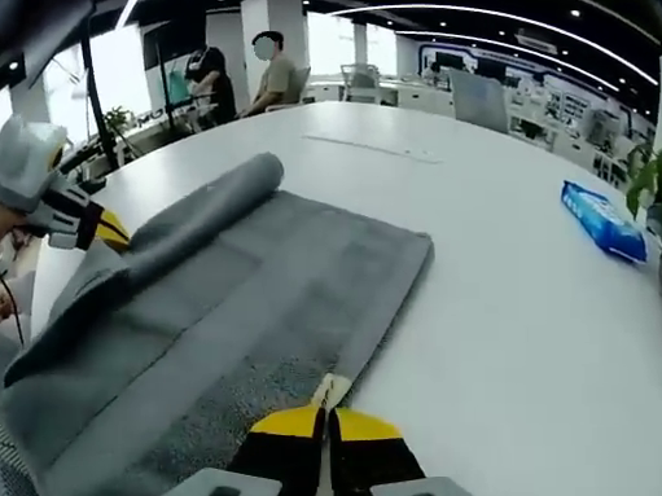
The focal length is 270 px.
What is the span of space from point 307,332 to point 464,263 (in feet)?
0.457

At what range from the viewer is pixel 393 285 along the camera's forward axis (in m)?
0.169

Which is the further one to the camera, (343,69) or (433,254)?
(343,69)

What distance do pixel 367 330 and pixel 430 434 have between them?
65 mm

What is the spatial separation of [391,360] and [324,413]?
0.185ft

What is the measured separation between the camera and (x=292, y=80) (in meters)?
1.852

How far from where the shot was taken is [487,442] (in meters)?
0.093

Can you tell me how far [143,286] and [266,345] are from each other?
0.123m

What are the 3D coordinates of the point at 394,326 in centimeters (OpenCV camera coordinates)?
(3.8, 4.7, 15.6)

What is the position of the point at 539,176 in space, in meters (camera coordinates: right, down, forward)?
(0.411, -0.154, 0.414)

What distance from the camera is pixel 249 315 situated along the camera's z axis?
14.9cm

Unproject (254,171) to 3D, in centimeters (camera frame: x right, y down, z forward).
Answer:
(-7.8, -8.1, 27.1)

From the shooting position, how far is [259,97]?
1.938 meters

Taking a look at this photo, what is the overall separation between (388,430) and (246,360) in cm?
7.8

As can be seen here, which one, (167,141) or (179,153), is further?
(167,141)

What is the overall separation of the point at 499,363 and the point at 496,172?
1.244 feet

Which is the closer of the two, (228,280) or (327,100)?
(228,280)

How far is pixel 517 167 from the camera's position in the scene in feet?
1.437

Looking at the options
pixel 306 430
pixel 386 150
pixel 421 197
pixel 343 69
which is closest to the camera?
pixel 306 430

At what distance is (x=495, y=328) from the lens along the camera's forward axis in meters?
0.149

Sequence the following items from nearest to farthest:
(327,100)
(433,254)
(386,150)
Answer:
(433,254) < (386,150) < (327,100)

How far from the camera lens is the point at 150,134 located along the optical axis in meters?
1.687

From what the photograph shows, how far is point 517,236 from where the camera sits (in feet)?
0.778
